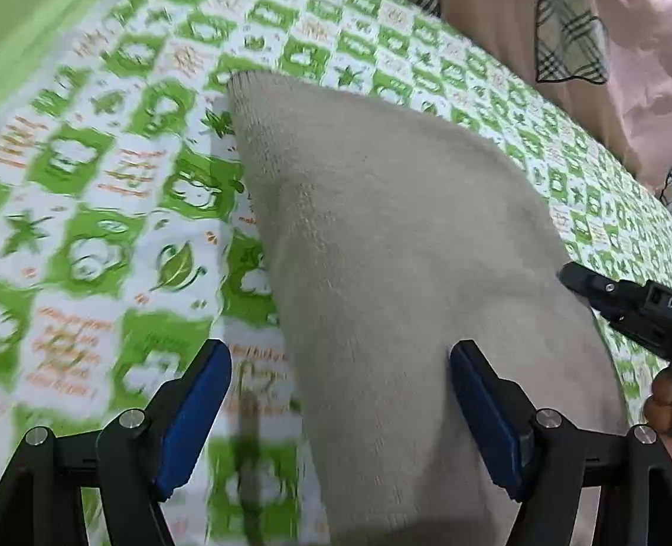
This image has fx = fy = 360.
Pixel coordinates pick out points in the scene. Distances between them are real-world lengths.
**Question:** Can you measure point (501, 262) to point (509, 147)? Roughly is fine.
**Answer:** 251 millimetres.

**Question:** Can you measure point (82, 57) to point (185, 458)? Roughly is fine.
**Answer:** 254 millimetres.

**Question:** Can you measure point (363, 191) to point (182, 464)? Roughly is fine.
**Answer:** 130 millimetres.

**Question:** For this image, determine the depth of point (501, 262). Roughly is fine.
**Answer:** 177 millimetres.

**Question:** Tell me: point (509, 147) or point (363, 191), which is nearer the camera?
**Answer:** Point (363, 191).

